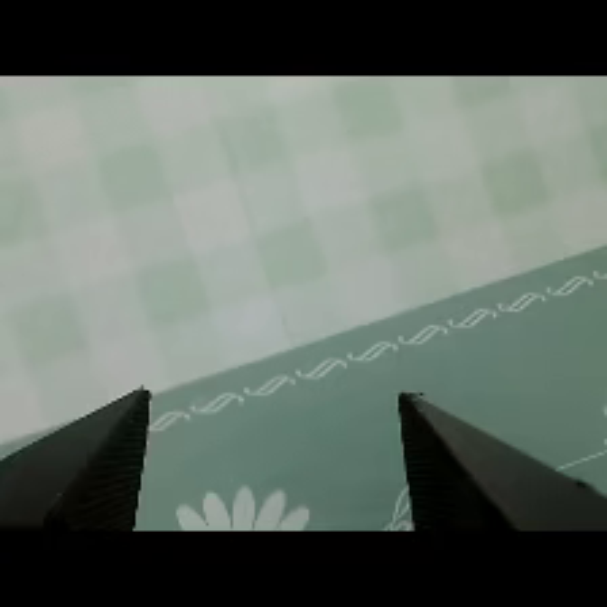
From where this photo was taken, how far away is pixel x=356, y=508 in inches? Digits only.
16.1

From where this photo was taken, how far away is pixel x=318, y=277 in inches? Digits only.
16.0

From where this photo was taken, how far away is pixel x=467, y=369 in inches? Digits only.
16.4

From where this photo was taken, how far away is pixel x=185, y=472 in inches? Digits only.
15.7

